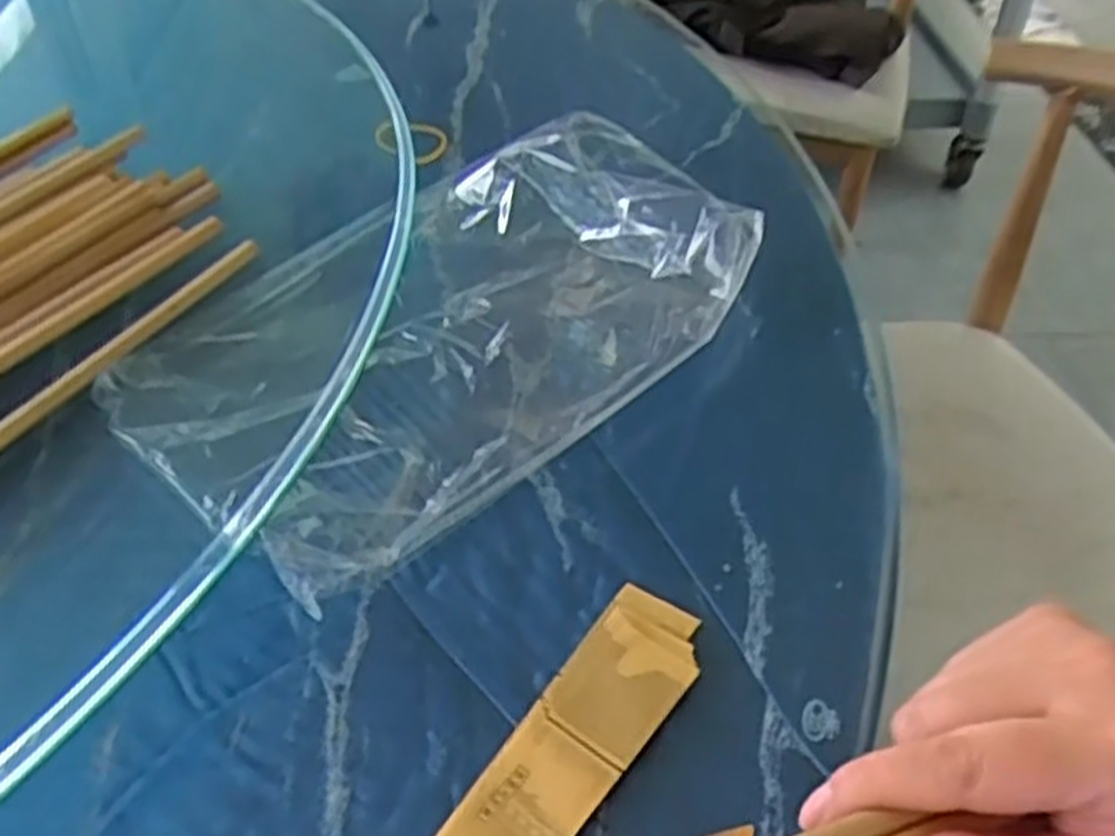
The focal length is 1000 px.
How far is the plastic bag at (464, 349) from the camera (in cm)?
45.9
